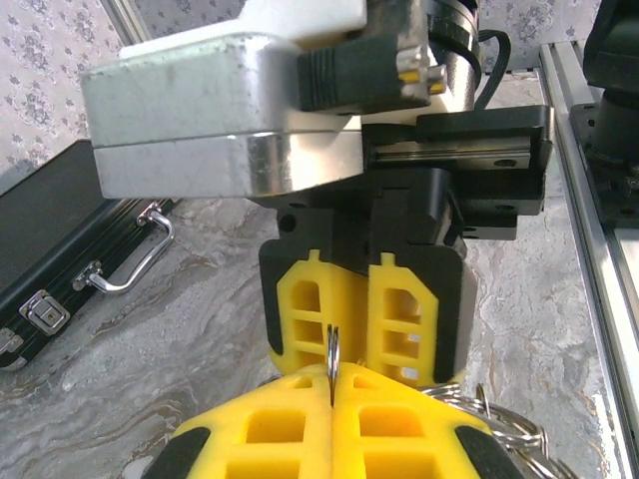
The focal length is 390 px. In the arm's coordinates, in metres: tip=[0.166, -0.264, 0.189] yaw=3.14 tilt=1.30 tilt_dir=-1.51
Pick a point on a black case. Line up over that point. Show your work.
Black case: at (58, 225)
Where the gripper would land: (329, 387)
Error right in the picture: about -0.308 m
Error up in the picture: about 0.262 m
Picture right, in the arm's axes = (cos(yaw), sin(yaw)) = (cos(3.14), sin(3.14)) = (-1.000, 0.002)
Picture up, in the arm's axes = (-sin(yaw), cos(yaw)) = (-0.002, -1.000)
Move = error right * picture right + error up * picture up = -0.308 * (-1.000, 0.002) + 0.262 * (-0.002, -1.000) = (0.307, -0.263) m
New position = tip + move = (0.166, -0.264) + (0.307, -0.263) = (0.473, -0.527) m
Distance to move = sqrt(0.307^2 + (-0.263)^2) = 0.404 m
Lined up before moving (within 0.02 m)? 0.404 >= 0.02, so no
